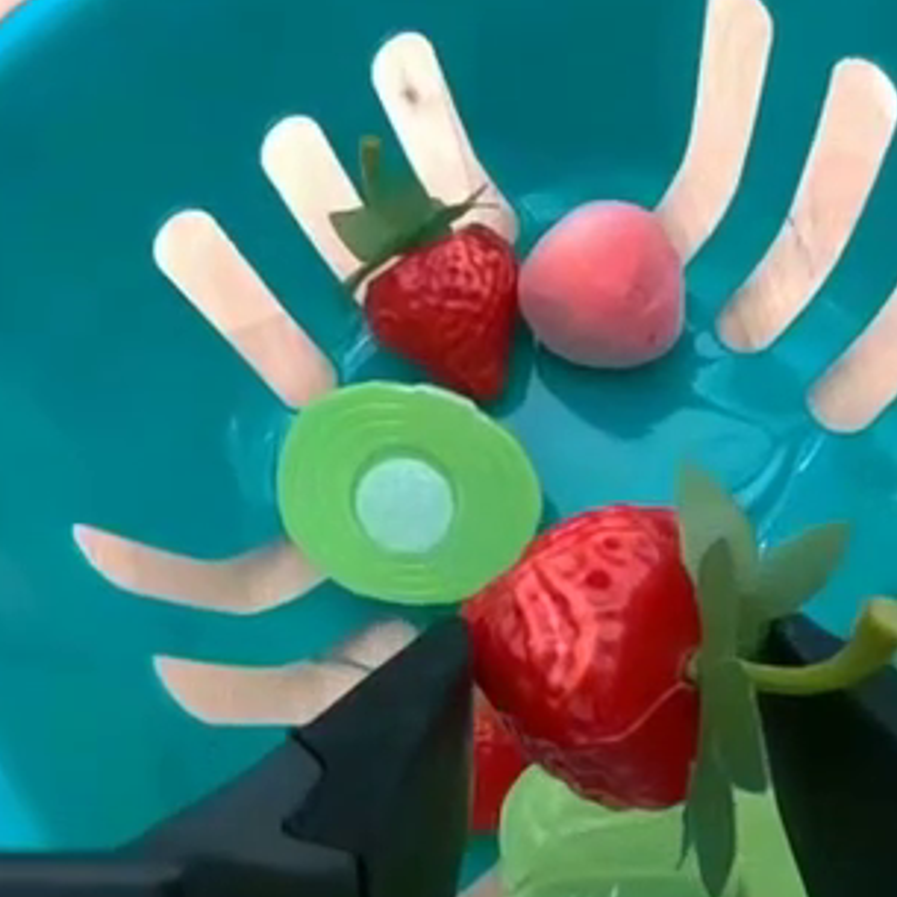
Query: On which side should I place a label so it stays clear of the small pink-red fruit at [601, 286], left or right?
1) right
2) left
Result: 2) left
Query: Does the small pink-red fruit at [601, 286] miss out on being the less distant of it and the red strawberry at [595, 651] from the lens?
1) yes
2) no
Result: 1) yes
